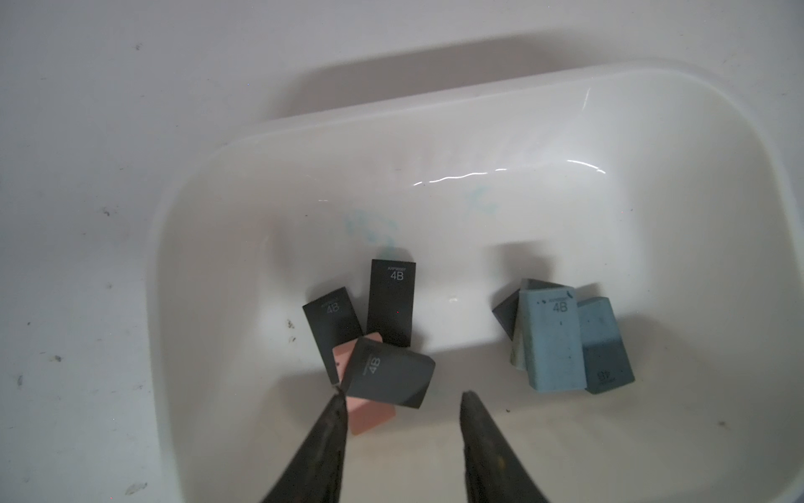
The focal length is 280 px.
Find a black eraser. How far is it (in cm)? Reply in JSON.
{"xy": [331, 315], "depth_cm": 15.6}
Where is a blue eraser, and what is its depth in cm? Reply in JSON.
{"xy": [607, 364], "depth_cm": 15.4}
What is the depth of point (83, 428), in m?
0.166
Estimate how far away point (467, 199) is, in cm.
16.9
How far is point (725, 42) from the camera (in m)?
0.179
